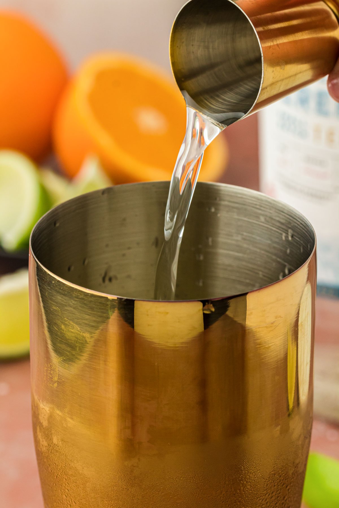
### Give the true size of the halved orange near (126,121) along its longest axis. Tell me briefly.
Roughly 8.0 cm at its longest.

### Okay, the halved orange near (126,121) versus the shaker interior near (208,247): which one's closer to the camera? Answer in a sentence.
The closer one is the shaker interior.

